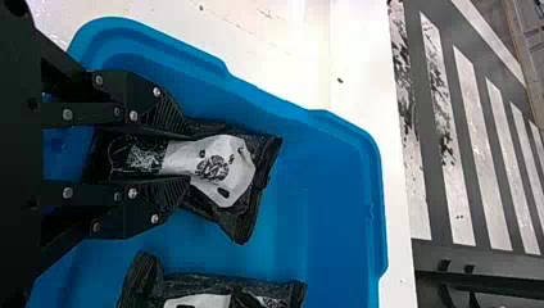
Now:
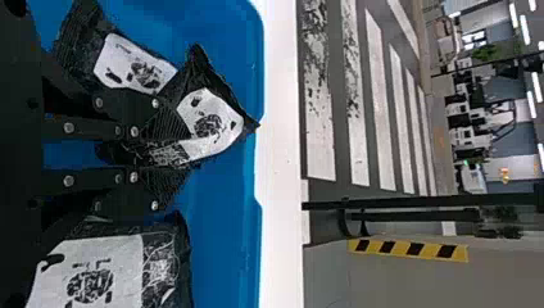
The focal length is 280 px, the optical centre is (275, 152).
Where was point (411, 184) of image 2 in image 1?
[533, 241]
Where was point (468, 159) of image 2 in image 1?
out of view
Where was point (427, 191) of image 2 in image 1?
out of view
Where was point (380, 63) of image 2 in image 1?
[476, 101]
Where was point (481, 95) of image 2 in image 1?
out of view
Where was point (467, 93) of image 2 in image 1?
out of view
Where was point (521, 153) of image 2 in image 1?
out of view
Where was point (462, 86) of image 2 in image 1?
out of view
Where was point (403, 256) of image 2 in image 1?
out of view
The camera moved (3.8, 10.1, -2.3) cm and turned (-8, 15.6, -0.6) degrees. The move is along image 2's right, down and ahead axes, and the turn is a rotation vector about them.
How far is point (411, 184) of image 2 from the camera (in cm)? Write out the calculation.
Same point in image 1: (533, 241)
Lens distortion: small
Corrected for the turn = (533, 241) rotated by (8, -15.6, 0.6) degrees = (412, 190)
Disparity in y = 190 − 184 = 6 px, too small to triangulate
Estimated depth ≈ 405.6 cm
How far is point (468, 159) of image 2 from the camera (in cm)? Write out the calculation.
Same point in image 1: out of view, so can't triangulate
Estimated depth ≈ 626.6 cm
